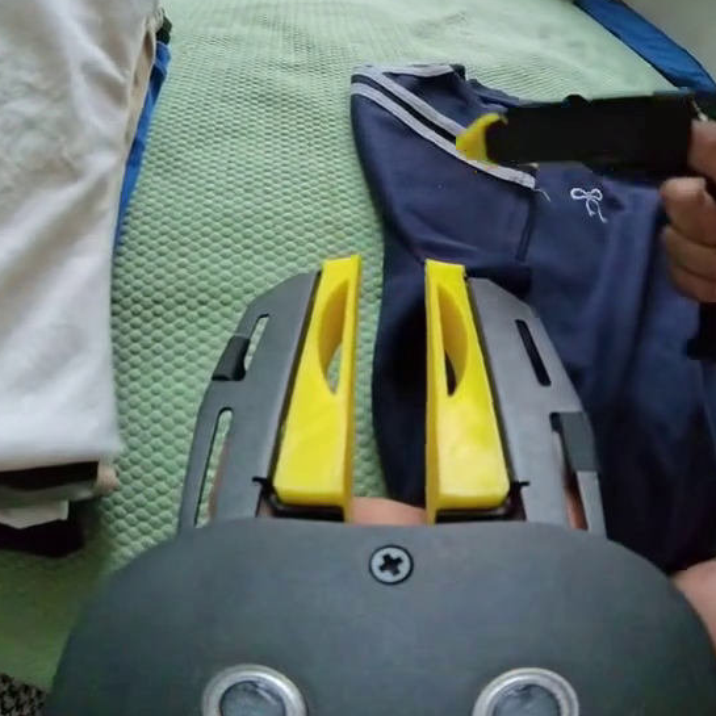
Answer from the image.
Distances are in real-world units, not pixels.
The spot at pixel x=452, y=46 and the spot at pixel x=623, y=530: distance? 61.0 cm.
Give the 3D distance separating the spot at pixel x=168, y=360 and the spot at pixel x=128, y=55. 17.2 cm.
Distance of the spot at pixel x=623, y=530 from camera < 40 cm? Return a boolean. True
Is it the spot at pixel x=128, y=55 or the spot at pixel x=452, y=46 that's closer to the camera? The spot at pixel x=128, y=55.
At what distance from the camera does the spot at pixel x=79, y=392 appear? 12.1 cm.
